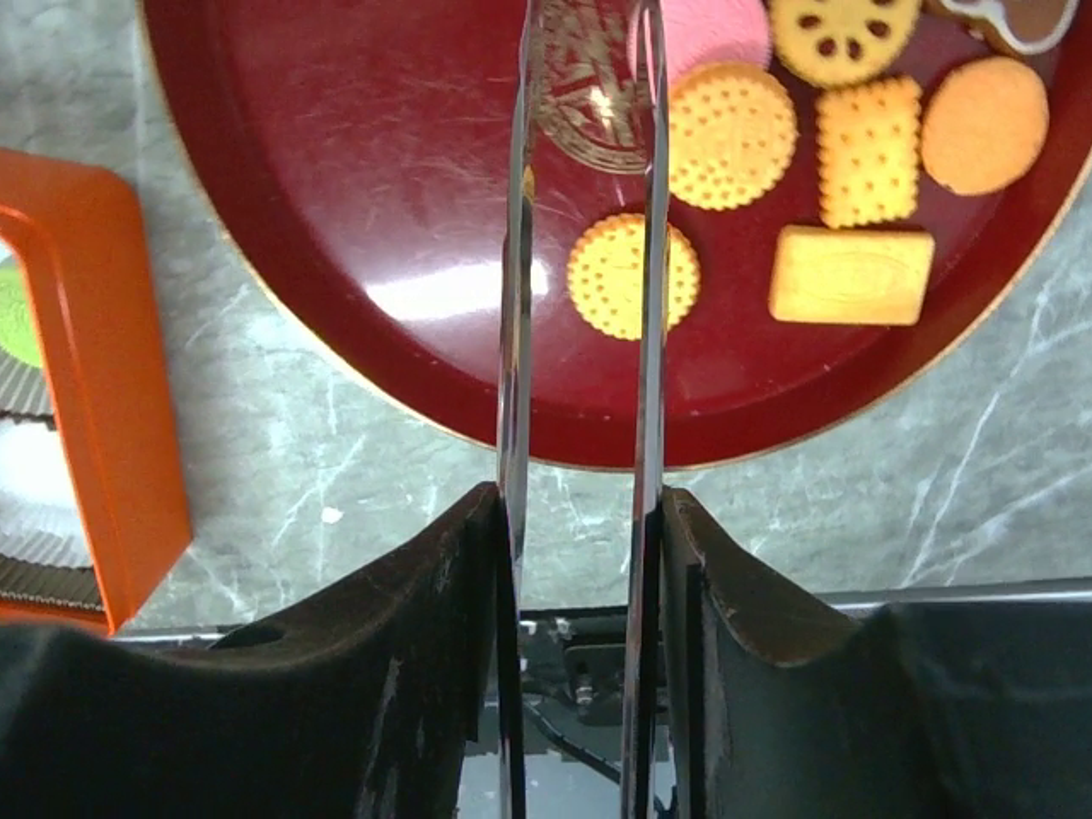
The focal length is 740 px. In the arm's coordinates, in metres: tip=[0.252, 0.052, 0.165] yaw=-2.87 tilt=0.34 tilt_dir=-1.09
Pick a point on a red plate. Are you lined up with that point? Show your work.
Red plate: at (340, 98)
Spot straight below the gripper: (627, 259)
Error right in the picture ≈ -0.101 m
Error up in the picture ≈ 0.054 m
Picture right, in the arm's axes = (cos(yaw), sin(yaw)) = (cos(-2.87), sin(-2.87)) = (-0.963, -0.268)
Picture up, in the arm's axes = (-sin(yaw), cos(yaw)) = (0.268, -0.963)
Move = error right × picture right + error up × picture up = -0.101 × (-0.963, -0.268) + 0.054 × (0.268, -0.963) = (0.112, -0.025) m
Target = tip + move = (0.252, 0.052) + (0.112, -0.025) = (0.364, 0.027) m
Length of the move = √(0.112² + (-0.025)²) = 0.115 m
Lined up (within 0.02 m)? 0.115 ≥ 0.02, so no
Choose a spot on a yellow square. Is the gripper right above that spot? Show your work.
Yellow square: at (852, 273)
Spot straight below the gripper: (627, 259)
Error right in the picture ≈ 0.083 m
Error up in the picture ≈ -0.005 m
Picture right, in the arm's axes = (cos(yaw), sin(yaw)) = (cos(-2.87), sin(-2.87)) = (-0.963, -0.268)
Picture up, in the arm's axes = (-sin(yaw), cos(yaw)) = (0.268, -0.963)
Move = error right × picture right + error up × picture up = 0.083 × (-0.963, -0.268) + (-0.005) × (0.268, -0.963) = (-0.081, -0.017) m
Target = tip + move = (0.252, 0.052) + (-0.081, -0.017) = (0.171, 0.035) m
Length of the move = √((-0.081)² + (-0.017)²) = 0.083 m
Lined up (within 0.02 m)? 0.083 ≥ 0.02, so no
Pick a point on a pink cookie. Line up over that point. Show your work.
Pink cookie: at (712, 33)
Spot straight below the gripper: (627, 259)
Error right in the picture ≈ 0.026 m
Error up in the picture ≈ 0.075 m
Picture right, in the arm's axes = (cos(yaw), sin(yaw)) = (cos(-2.87), sin(-2.87)) = (-0.963, -0.268)
Picture up, in the arm's axes = (-sin(yaw), cos(yaw)) = (0.268, -0.963)
Move = error right × picture right + error up × picture up = 0.026 × (-0.963, -0.268) + 0.075 × (0.268, -0.963) = (-0.005, -0.079) m
Target = tip + move = (0.252, 0.052) + (-0.005, -0.079) = (0.247, -0.027) m
Length of the move = √((-0.005)² + (-0.079)²) = 0.079 m
Lined up to begin with (within 0.02 m)? 0.079 ≥ 0.02, so no
